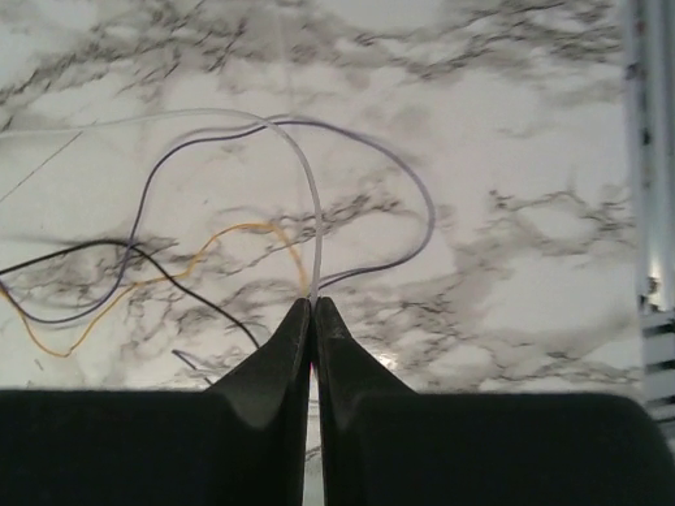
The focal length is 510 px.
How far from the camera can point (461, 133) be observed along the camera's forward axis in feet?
1.066

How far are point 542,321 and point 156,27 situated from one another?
0.312 m

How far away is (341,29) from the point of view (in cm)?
30.5

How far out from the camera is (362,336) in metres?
0.343

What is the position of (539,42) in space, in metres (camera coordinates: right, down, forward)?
(0.126, -0.132, 0.319)

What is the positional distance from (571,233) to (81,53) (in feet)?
1.078

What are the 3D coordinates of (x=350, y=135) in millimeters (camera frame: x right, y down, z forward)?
(8, -73, 317)

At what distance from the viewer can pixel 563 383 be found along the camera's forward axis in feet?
1.196

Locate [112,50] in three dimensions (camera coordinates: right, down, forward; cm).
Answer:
(-13.3, -12.0, 29.4)

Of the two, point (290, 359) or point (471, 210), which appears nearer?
point (290, 359)

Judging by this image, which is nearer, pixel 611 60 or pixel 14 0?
pixel 14 0

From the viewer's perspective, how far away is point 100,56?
294 millimetres

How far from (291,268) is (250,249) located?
0.029 meters

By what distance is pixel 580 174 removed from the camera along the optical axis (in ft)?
1.110

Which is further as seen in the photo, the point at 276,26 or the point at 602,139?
the point at 602,139

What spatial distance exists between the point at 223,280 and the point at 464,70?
7.92 inches

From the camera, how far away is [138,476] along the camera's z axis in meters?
0.030

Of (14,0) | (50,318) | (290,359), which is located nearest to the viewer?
(290,359)

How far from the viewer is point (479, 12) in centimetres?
31.2

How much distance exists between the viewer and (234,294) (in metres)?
0.329

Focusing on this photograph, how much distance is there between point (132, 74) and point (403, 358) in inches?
9.80

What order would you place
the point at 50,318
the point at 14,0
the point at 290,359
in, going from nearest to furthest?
the point at 290,359
the point at 14,0
the point at 50,318

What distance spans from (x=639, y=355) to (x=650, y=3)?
0.238m
